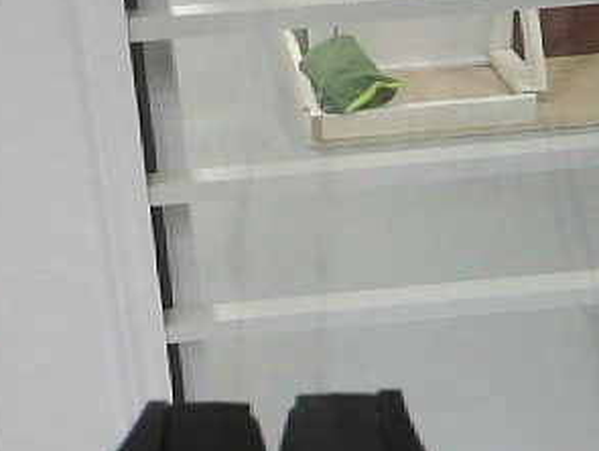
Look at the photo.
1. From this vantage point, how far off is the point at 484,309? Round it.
about 45 cm
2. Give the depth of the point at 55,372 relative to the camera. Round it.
about 43 cm
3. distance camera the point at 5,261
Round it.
about 40 cm
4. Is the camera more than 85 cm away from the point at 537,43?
no
